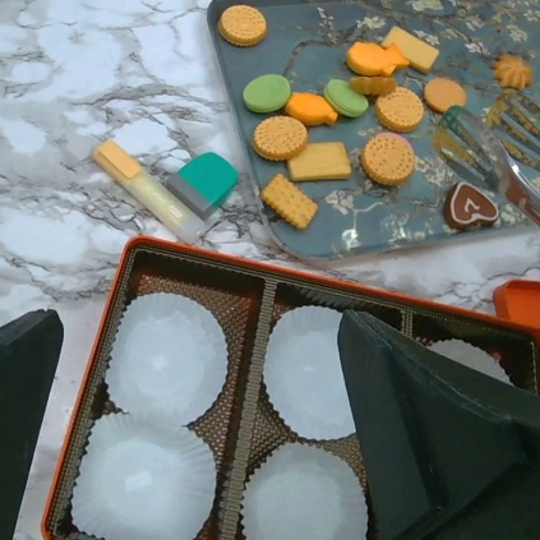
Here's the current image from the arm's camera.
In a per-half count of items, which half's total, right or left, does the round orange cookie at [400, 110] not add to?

left

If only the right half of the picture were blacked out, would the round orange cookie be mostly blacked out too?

yes

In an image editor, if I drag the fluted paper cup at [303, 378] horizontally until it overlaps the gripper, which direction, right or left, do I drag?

left

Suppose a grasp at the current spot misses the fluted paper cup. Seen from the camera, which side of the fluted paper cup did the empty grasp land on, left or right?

left

